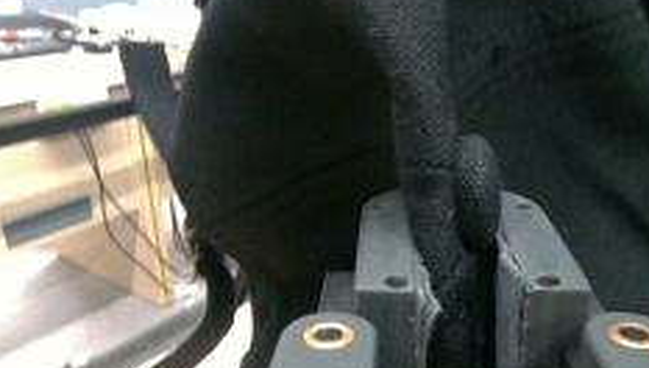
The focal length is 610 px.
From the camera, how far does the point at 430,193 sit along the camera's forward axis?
0.093 metres

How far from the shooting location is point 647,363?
0.196ft

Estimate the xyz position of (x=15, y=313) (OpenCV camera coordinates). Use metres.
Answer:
(-0.865, 0.367, 1.779)

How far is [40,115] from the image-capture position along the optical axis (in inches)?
47.47

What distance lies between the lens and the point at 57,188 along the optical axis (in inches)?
59.63

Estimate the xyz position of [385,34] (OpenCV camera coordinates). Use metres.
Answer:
(0.010, -0.024, 0.097)

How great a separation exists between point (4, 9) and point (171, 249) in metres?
0.894

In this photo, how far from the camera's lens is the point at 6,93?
129.4 centimetres

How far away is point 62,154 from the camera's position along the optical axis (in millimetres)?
1509

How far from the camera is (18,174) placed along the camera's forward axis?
144.1 centimetres

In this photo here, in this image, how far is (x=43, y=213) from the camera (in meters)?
1.500

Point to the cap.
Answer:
(449, 68)
